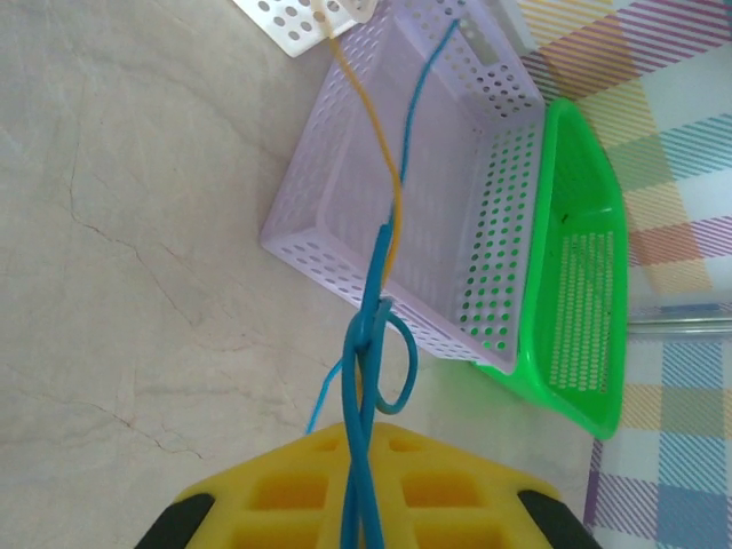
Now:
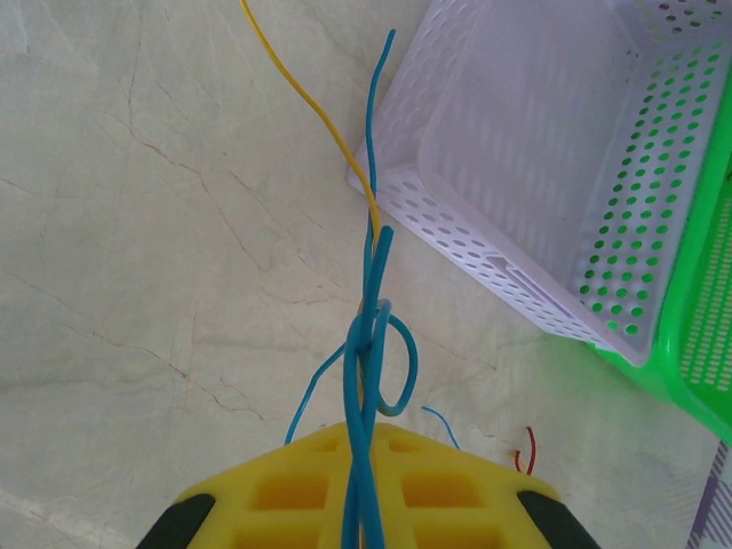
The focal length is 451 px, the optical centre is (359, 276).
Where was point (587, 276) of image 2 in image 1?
[464, 307]
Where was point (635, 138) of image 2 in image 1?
[486, 195]
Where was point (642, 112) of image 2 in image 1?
[489, 175]
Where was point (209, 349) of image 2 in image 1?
[150, 398]
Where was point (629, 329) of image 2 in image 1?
[499, 346]
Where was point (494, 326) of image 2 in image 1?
[395, 356]
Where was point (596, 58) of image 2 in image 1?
[450, 136]
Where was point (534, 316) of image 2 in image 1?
[425, 344]
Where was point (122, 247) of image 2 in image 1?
[68, 314]
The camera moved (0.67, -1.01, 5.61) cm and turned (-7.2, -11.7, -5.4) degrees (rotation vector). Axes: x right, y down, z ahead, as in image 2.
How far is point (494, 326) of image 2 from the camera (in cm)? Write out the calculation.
In image 1: (395, 356)
Lens distortion: small
Corrected for the turn = (395, 356) rotated by (7.2, 11.7, 5.4) degrees = (484, 308)
Shift in y = 308 - 326 = -18 px
Pixels from centre = 308 - 276 = 32 px
Depth = (focal length * move down - pixels from centre * move ahead) / shift = (451 * (-1.01) - 32 * 5.61) / (-18) = (-455.51 - 179.52) / (-18) = -635.03 / (-18) = 35.3 cm
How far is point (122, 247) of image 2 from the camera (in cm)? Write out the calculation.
In image 1: (68, 314)
Lens distortion: small
Corrected for the turn = (68, 314) rotated by (7.2, 11.7, 5.4) degrees = (185, 235)
Shift in x = 185 - 122 = 63 px
Pixels from centre = 185 - 359 = -174 px
Depth = (focal length * move right - pixels from centre * move ahead) / shift = (451 * 0.67 - (-174) * 5.61) / 63 = (302.17 - (-976.14)) / 63 = 1278.31 / 63 = 20.3 cm
